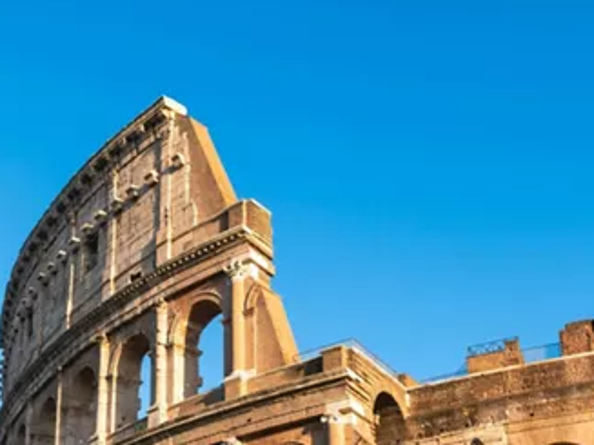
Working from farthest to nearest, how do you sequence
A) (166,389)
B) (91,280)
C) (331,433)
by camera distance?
(91,280) → (166,389) → (331,433)

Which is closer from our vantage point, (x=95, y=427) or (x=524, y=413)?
(x=524, y=413)

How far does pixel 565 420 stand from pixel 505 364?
8.20 feet

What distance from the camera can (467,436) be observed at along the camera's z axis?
1993 centimetres

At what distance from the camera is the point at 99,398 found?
23572 millimetres

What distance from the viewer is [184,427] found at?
20754 millimetres

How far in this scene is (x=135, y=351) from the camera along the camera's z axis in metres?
24.1

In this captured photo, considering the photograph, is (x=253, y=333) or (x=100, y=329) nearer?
(x=253, y=333)

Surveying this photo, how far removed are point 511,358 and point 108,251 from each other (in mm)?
10080

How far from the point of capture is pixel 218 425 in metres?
20.1

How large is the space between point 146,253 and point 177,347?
2946 millimetres

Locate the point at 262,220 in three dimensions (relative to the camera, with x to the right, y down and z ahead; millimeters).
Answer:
(-725, -32, 21865)

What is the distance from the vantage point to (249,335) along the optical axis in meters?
20.8

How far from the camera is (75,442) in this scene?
2492 centimetres

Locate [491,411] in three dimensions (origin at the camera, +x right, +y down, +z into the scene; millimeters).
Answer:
(3637, 3554, 19848)

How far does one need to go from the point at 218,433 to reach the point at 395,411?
142 inches

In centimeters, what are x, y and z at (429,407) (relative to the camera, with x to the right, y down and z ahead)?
(259, 364, 2065)

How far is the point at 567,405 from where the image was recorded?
63.2ft

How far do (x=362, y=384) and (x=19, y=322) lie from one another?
15975mm

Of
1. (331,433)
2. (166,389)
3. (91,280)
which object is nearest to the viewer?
(331,433)

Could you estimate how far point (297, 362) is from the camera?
19.9 meters

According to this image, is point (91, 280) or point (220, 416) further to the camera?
point (91, 280)

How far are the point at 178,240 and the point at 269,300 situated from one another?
10.3 ft
